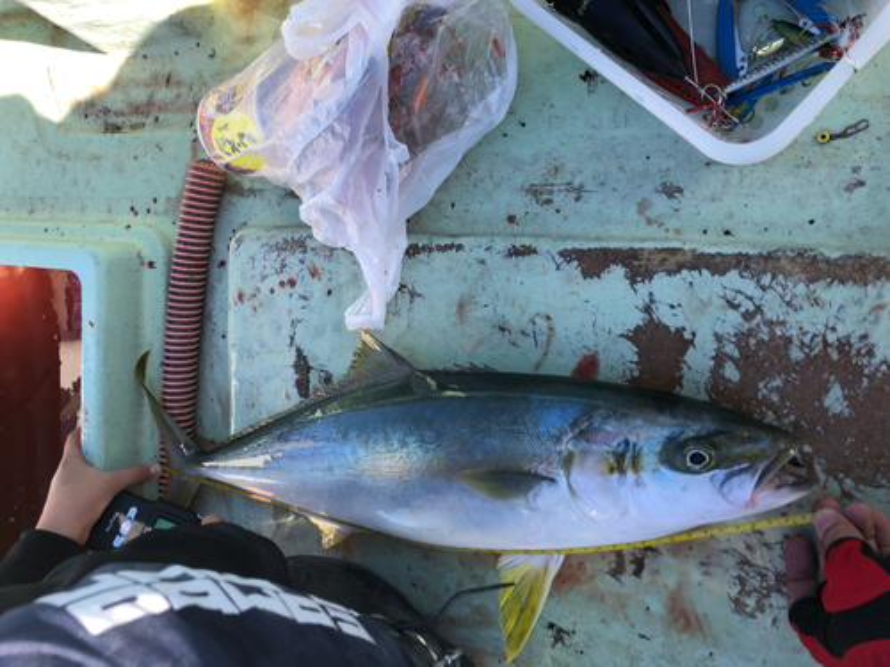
Lengthwise, the fish at (501,465) comes in at around 29.9 inches.
